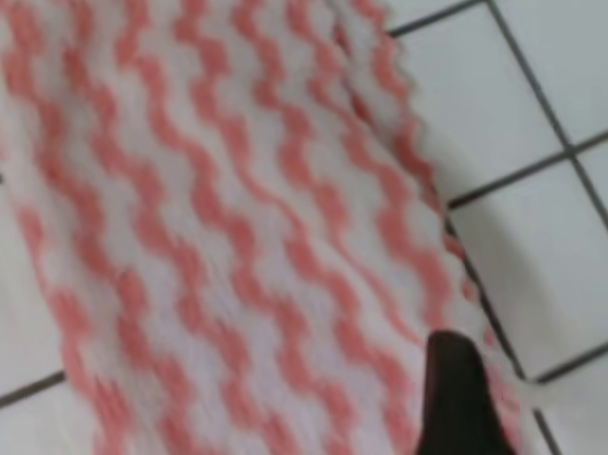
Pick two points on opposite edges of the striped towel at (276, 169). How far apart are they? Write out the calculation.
Physical span ≈ 10.4 cm
Edge pixels: (29, 250), (419, 123)
Apparent span = √((419 − 29)² + (250 − 123)²) = 410 px
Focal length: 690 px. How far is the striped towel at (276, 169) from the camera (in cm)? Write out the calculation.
Distance from the camera = focal length × physical span / apparent span = 690 × 10.4 / 410 = 17.5 cm
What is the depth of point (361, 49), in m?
0.19
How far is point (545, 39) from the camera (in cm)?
19.1
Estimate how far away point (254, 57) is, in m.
0.18
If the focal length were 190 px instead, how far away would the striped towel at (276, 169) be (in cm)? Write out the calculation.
Distance from the camera = focal length × physical span / apparent span = 190 × 10.4 / 410 = 4.8 cm
